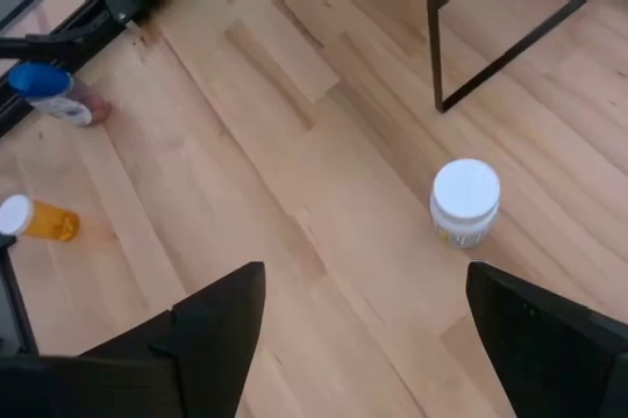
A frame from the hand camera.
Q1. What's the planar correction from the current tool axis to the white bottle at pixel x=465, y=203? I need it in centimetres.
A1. 7.7 centimetres right; 2.9 centimetres down.

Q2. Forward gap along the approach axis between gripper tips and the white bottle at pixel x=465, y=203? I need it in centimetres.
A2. 14.5 centimetres.

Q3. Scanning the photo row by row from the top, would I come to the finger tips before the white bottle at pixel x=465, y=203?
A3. No.

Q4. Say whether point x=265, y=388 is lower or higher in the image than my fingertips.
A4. Lower.

